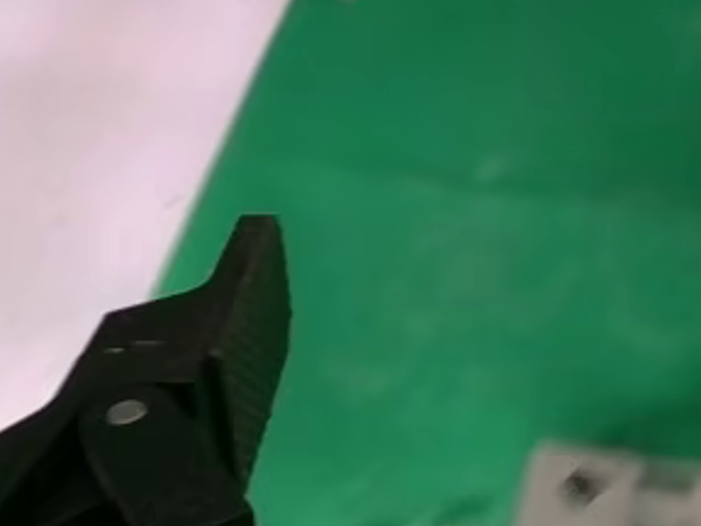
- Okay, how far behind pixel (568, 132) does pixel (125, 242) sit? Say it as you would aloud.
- seventeen centimetres
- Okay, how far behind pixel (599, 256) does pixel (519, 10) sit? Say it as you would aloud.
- five centimetres
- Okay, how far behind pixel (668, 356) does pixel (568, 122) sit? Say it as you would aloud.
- four centimetres
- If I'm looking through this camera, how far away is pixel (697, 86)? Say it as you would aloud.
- thirty-one centimetres
